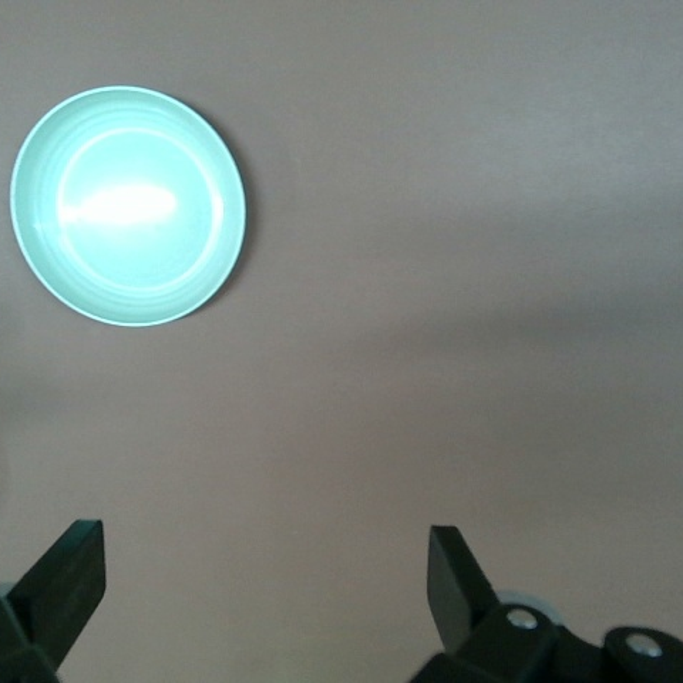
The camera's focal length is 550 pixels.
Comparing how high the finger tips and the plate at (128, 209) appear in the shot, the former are lower.
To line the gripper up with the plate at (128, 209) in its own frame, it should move 14.4 centimetres to the left and 15.5 centimetres up.
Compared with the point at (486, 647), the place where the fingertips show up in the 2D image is higher.
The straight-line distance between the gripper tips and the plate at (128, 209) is 39.8 centimetres.
